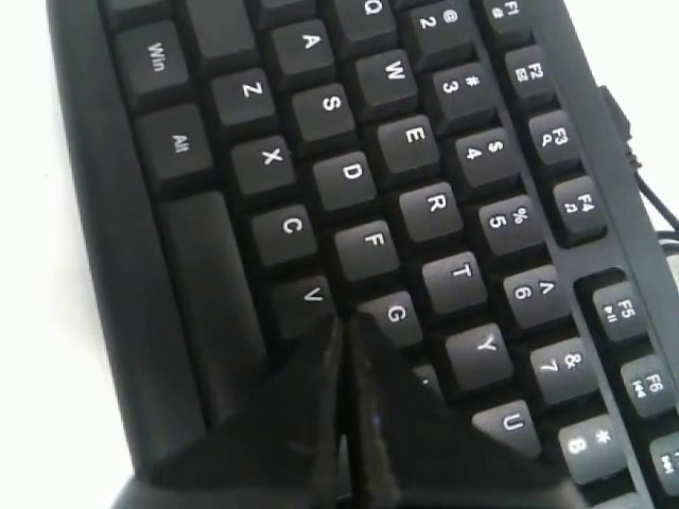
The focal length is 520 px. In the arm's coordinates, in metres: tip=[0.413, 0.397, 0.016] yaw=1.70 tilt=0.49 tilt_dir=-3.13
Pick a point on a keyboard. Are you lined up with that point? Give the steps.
Keyboard: pixel (293, 163)
Spot straight below the gripper: (342, 375)
Error right in the picture ≈ -0.013 m
Error up in the picture ≈ 0.053 m
Picture right, in the arm's axes = (cos(yaw), sin(yaw)) = (cos(1.70), sin(1.70)) = (-0.129, 0.992)
Picture up, in the arm's axes = (-sin(yaw), cos(yaw)) = (-0.992, -0.129)
Move = error right × picture right + error up × picture up = -0.013 × (-0.129, 0.992) + 0.053 × (-0.992, -0.129) = (-0.051, -0.020) m
New position = tip + move = (0.413, 0.397) + (-0.051, -0.020) = (0.362, 0.377) m
Distance to move = √((-0.051)² + (-0.020)²) = 0.055 m
Lined up (within 0.02 m)? 0.055 ≥ 0.02, so no
